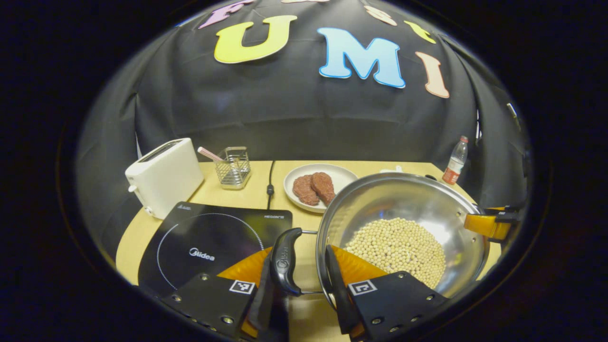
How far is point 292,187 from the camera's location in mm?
432

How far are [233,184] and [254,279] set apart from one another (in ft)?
1.309

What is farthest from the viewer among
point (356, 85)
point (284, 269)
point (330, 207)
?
point (356, 85)

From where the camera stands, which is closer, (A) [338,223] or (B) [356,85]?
(A) [338,223]

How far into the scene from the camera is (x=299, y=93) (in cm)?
49.1

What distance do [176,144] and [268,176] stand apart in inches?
13.52

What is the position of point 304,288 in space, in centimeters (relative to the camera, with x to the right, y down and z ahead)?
(0.1, 21.3, 18.3)

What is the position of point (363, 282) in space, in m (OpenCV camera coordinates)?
(0.035, 0.073, 0.062)

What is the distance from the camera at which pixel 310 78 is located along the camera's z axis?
0.455 meters

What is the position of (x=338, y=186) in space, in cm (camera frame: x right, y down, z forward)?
(10.4, 4.2, 44.4)

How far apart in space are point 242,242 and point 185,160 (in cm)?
34.1

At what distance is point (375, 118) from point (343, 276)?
2.114 feet

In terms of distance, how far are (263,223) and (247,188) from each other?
23.0cm

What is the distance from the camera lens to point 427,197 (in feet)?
0.700

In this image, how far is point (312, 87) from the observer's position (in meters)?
0.477

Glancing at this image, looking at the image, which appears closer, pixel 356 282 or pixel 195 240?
pixel 356 282

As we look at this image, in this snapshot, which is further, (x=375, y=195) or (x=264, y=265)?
(x=375, y=195)

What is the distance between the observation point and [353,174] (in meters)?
0.454

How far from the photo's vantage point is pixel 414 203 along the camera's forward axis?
222mm

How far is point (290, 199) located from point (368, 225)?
20.3cm

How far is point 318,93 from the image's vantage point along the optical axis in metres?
0.491

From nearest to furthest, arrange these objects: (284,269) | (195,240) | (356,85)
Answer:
(284,269)
(195,240)
(356,85)

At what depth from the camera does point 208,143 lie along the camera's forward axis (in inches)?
22.21
